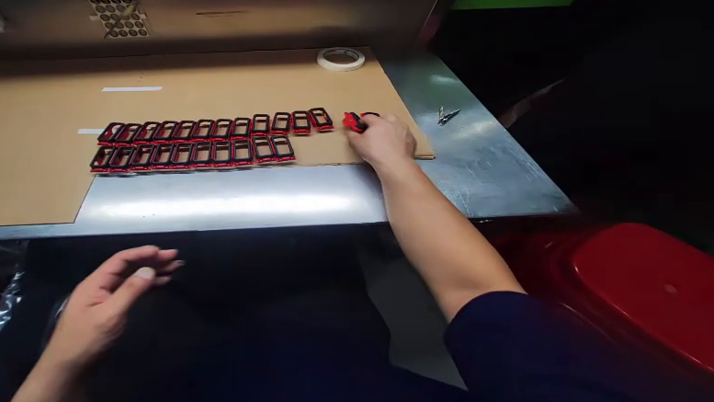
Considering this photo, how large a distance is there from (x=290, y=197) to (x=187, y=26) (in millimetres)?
542

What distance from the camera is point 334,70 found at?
23.35 inches

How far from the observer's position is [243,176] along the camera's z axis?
1.409 feet

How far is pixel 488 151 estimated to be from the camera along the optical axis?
556 mm

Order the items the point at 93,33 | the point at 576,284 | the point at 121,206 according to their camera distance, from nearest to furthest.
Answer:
the point at 121,206
the point at 93,33
the point at 576,284

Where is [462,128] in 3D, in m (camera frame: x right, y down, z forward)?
(0.183, -0.173, 0.570)

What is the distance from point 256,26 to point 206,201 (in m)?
0.52

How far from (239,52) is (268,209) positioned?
522mm

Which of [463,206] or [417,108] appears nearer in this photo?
[463,206]

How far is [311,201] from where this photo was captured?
1.439ft

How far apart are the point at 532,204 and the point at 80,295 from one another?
1.869ft

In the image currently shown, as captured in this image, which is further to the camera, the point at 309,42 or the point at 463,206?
the point at 309,42

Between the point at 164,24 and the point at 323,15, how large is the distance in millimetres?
352

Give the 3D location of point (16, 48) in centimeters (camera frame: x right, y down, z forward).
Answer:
(-70.8, -40.7, 36.4)

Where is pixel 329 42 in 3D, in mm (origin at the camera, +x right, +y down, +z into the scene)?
(-47, -481, 604)

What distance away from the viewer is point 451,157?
53.7 centimetres

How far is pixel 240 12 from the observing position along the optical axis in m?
0.48

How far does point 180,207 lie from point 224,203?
6.5 centimetres

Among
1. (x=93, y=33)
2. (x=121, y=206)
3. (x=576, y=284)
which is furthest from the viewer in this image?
(x=576, y=284)

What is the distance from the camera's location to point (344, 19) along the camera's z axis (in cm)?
55.7

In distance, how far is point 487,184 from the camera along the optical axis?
1.711 feet

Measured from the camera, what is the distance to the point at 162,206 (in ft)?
1.25
